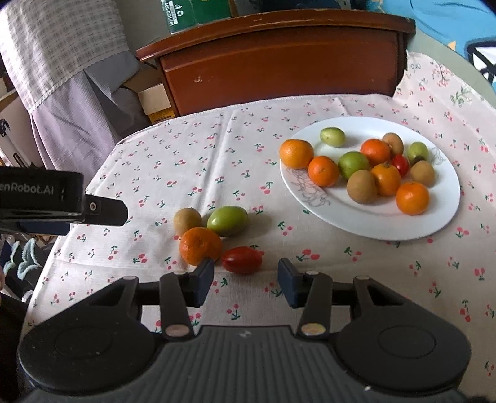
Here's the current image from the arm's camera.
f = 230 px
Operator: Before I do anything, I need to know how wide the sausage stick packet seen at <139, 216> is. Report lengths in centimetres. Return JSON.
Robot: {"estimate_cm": null}
Operator: Give a pixel on a red tomato, and its distance along the optical axis in centimetres. Return JSON.
Robot: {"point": [242, 260], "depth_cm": 16.4}
